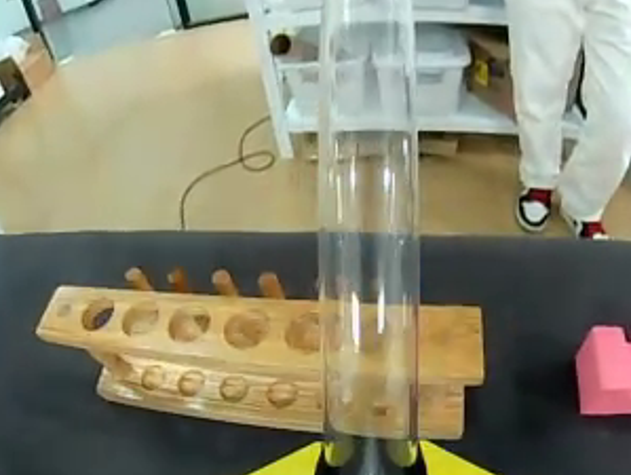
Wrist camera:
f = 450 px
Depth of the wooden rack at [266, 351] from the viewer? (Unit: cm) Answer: 18.9
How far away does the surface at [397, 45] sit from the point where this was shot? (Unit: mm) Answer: 95
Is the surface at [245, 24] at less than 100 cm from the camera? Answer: Nope
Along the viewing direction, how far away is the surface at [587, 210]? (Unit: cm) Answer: 112.5
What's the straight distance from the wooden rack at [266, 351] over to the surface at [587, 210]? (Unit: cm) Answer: 124.3
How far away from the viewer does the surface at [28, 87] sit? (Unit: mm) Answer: 2977
